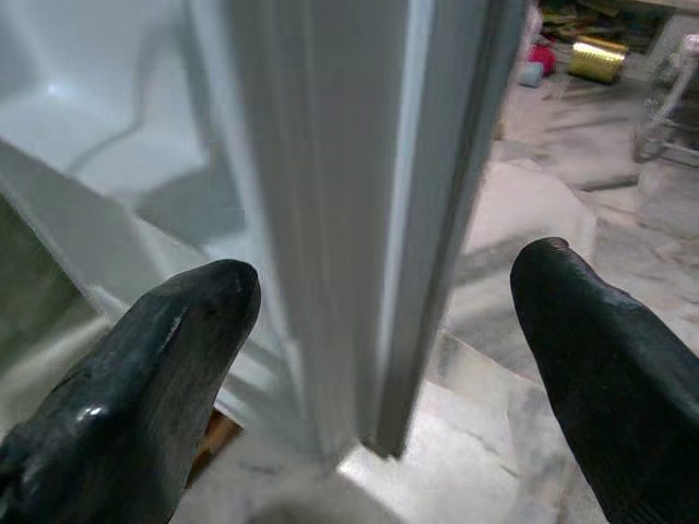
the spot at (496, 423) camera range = 81.2 centimetres
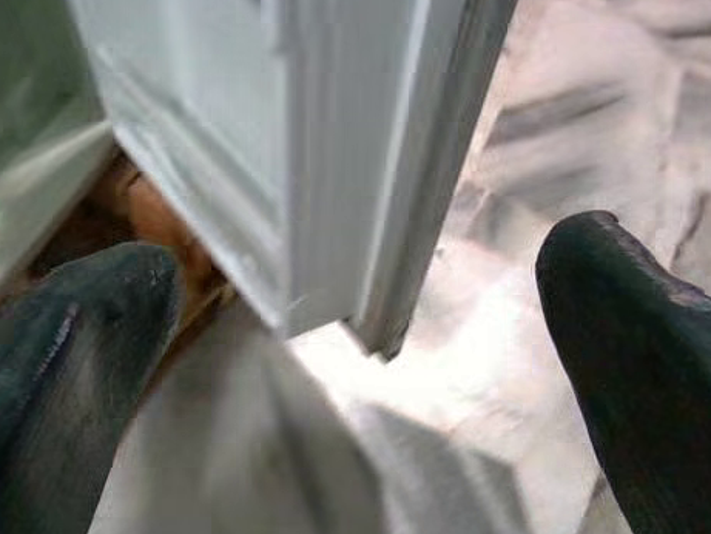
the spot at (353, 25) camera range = 31.8 centimetres
